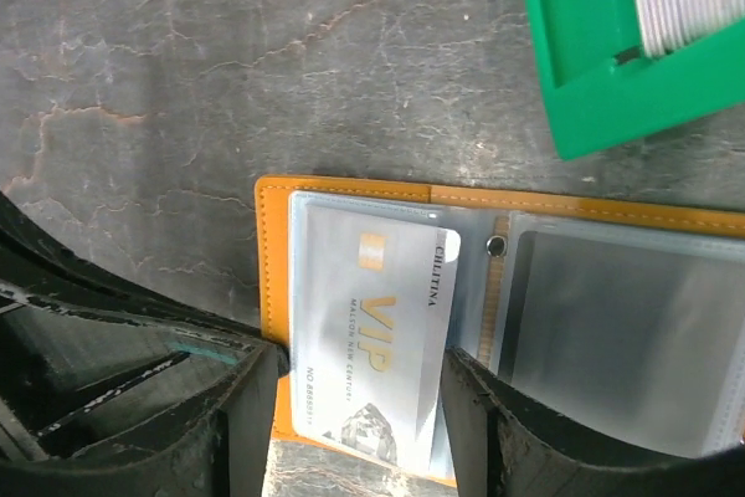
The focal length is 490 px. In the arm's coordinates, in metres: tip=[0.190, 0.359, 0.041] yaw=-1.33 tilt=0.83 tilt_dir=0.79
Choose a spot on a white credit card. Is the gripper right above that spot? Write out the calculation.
White credit card: pixel (370, 278)
Where the gripper would land: (374, 347)
Offset right in the picture ≈ 0.000 m
Offset up in the picture ≈ 0.024 m
Picture right, in the arm's axes = (cos(yaw), sin(yaw)) = (cos(-1.33), sin(-1.33)) = (0.238, -0.971)
Picture up, in the arm's axes = (-sin(yaw), cos(yaw)) = (0.971, 0.238)
Move = offset right · picture right + offset up · picture up = 0.000 · (0.238, -0.971) + 0.024 · (0.971, 0.238) = (0.023, 0.006) m
New position = tip + move = (0.190, 0.359) + (0.023, 0.006) = (0.213, 0.365) m
Length of the move = √(0.023² + 0.006²) = 0.024 m
Lined up (within 0.02 m)? 0.024 ≥ 0.02, so no
